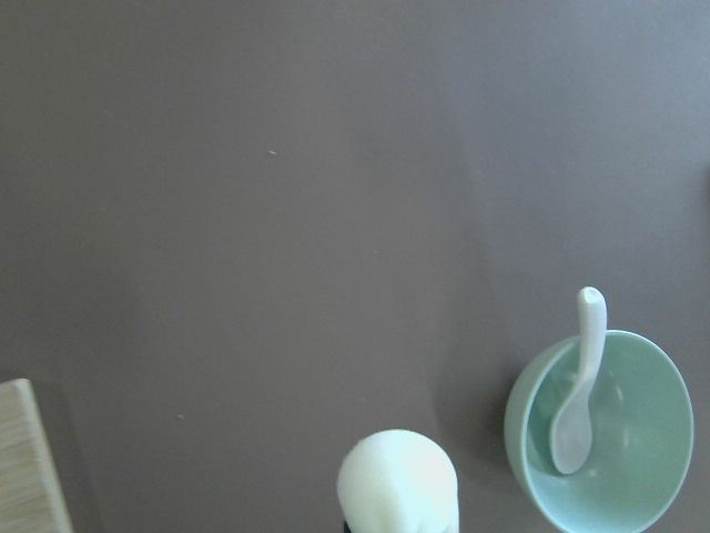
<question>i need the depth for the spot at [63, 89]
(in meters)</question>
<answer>roughly 0.304 meters</answer>
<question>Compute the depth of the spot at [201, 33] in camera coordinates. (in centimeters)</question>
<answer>roughly 32.8 centimeters</answer>
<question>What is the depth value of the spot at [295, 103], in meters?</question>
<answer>roughly 0.342 meters</answer>
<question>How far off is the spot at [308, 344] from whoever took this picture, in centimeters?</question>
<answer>roughly 33.6 centimeters</answer>
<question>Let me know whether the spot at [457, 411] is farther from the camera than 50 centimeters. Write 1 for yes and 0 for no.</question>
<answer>0</answer>
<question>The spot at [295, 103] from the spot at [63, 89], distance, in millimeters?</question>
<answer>roughly 138 millimeters</answer>
